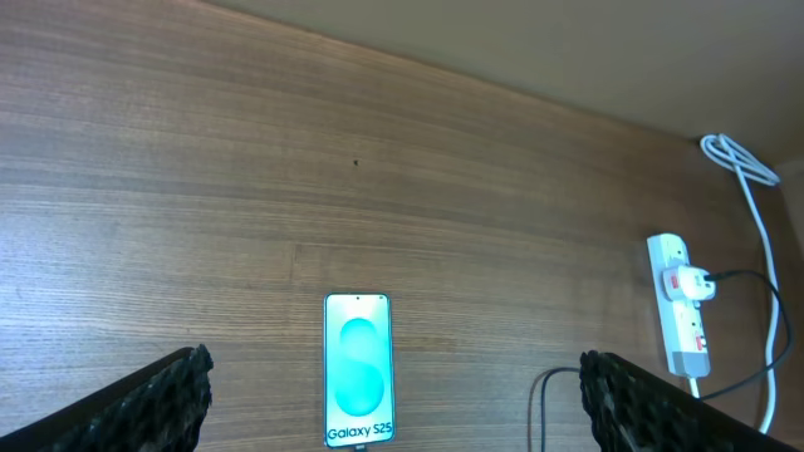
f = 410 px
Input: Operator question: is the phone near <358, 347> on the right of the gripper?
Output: Nope
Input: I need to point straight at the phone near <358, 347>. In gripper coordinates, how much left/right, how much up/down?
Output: Left by 45 millimetres and down by 221 millimetres
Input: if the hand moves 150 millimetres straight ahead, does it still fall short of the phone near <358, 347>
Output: Yep
